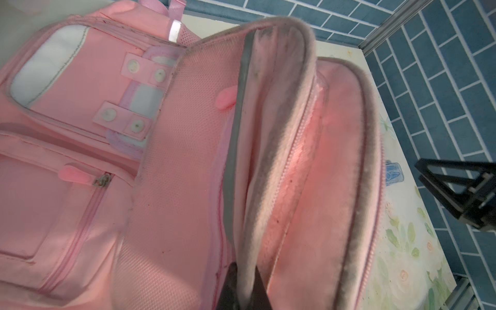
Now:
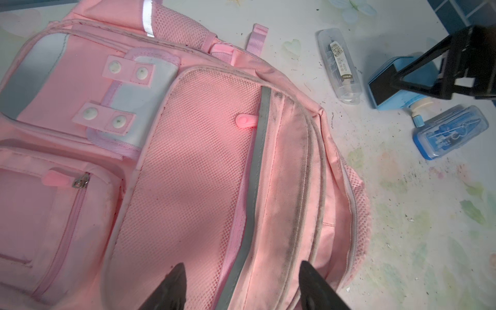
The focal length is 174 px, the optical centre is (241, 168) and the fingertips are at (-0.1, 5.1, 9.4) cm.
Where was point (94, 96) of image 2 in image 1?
[113, 96]
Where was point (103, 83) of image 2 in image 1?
[121, 81]
